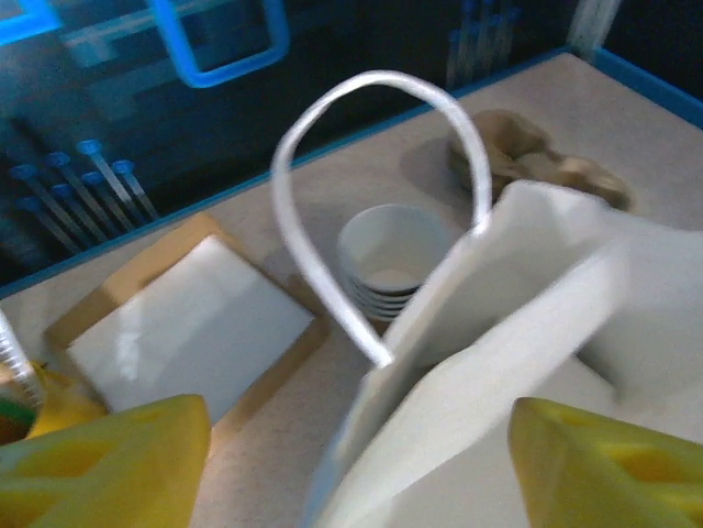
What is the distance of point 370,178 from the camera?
1.957ft

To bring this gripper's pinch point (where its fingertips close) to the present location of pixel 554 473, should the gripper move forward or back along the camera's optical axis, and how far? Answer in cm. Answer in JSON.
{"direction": "back", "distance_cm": 1.9}

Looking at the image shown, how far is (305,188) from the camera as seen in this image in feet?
1.952

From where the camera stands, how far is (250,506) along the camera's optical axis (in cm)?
37.8

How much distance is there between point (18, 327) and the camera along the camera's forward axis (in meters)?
0.504

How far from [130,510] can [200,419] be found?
0.087ft

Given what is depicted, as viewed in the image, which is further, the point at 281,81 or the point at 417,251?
the point at 281,81

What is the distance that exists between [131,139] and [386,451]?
1.584 feet

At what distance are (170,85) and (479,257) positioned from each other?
0.418 metres

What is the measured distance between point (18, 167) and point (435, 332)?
0.481 meters

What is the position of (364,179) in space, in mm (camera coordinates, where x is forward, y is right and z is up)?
(596, 18, 116)

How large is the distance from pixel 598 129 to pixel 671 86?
0.179 meters

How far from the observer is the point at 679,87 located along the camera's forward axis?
0.670 meters

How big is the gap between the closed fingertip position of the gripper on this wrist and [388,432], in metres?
0.092

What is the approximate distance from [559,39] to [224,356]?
0.765 metres

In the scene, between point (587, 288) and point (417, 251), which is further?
point (417, 251)

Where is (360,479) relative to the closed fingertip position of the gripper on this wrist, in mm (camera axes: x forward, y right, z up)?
(77, 2, -52)

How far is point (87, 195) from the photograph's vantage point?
1.717 feet

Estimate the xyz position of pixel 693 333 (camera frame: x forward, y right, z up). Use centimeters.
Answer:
(22.3, 18.0, -3.7)

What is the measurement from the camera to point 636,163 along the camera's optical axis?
0.574 metres

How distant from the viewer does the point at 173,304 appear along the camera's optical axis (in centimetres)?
48.3

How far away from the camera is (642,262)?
0.216m

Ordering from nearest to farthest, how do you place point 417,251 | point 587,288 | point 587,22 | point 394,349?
point 394,349
point 587,288
point 417,251
point 587,22

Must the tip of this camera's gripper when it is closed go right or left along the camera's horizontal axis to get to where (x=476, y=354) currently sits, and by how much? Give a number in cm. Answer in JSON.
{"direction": "right", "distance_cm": 5.5}

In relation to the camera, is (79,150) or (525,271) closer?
(525,271)

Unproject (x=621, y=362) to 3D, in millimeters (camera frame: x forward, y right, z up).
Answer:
(283, 181, -66)

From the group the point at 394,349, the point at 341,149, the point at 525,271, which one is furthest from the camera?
the point at 341,149
